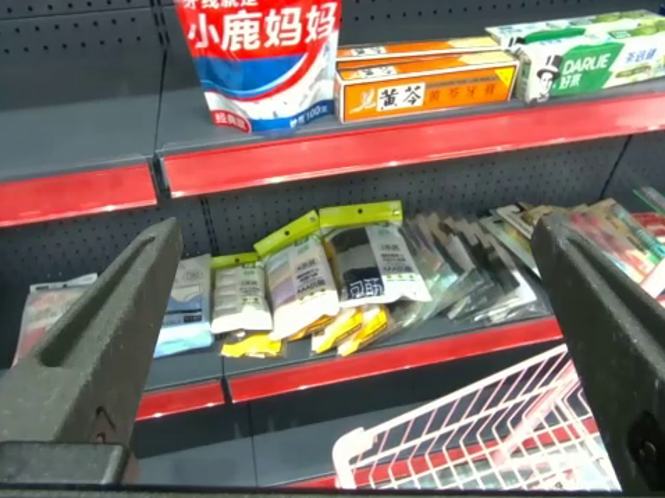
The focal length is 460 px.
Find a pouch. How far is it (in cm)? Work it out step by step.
Position in the image: (258, 57)
Edges: (196, 66), (335, 66)
Apparent size = 335 - 196 = 139 px
Real size ≈ 12.8 cm
Distance from the camera = focal length * real size / apparent size = 460 * 12.8 / 139 = 42.4 cm
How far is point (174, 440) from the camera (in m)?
1.030
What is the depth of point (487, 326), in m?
0.781
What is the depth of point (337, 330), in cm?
73.5
